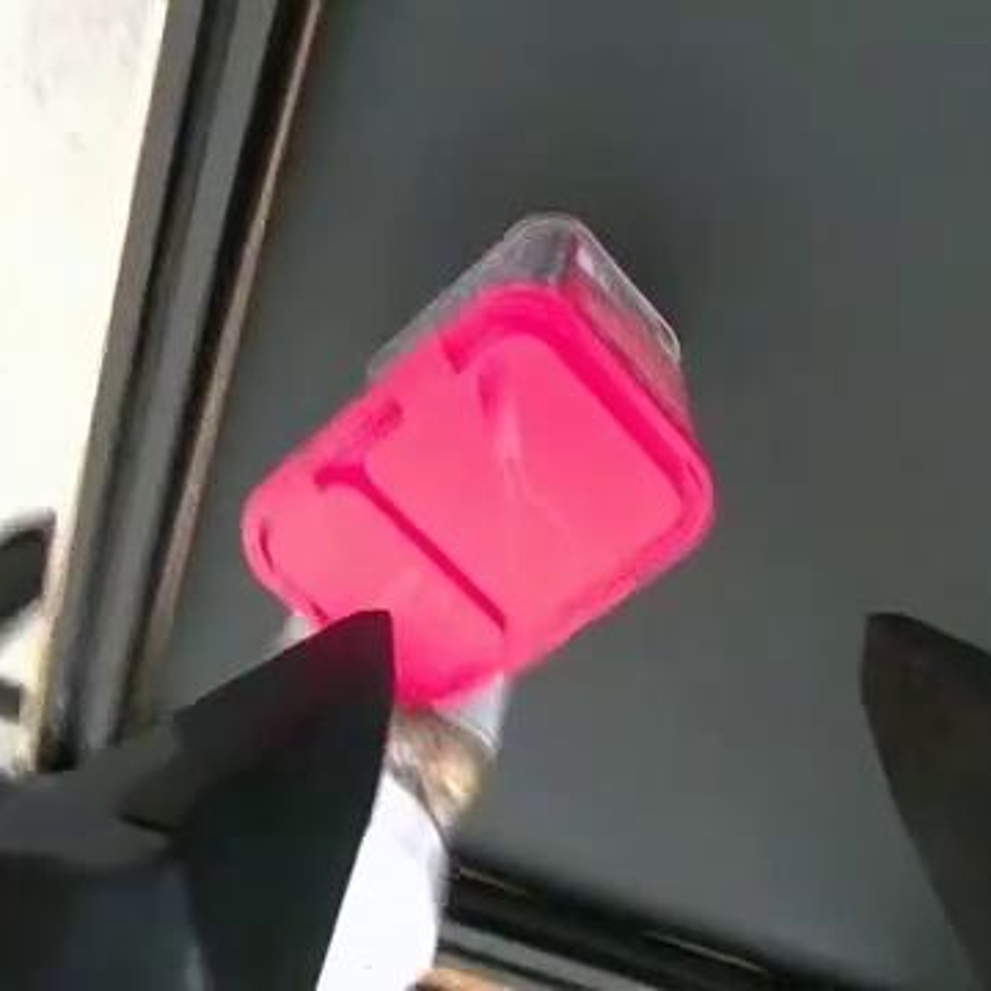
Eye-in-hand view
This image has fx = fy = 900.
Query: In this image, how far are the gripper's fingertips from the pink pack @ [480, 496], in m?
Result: 0.035 m in a straight line.
